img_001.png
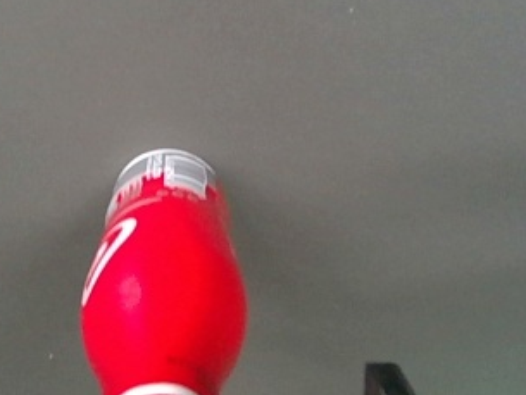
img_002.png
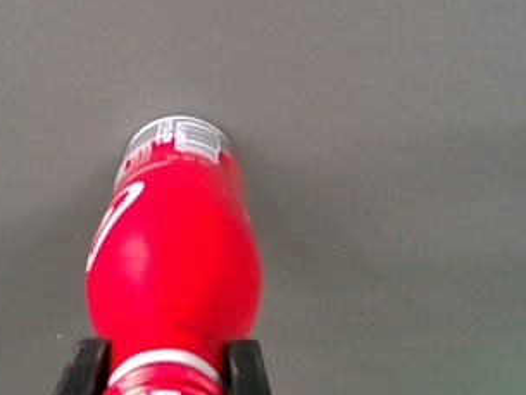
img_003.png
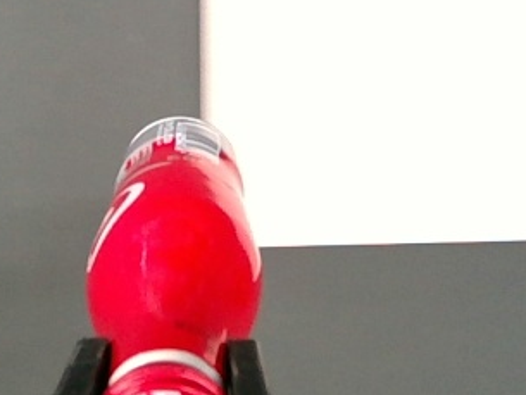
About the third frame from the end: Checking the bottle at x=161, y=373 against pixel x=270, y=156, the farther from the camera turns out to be pixel x=270, y=156.
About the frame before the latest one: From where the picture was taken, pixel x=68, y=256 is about 300 millimetres away.
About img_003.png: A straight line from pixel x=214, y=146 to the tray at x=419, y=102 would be 423 millimetres long.
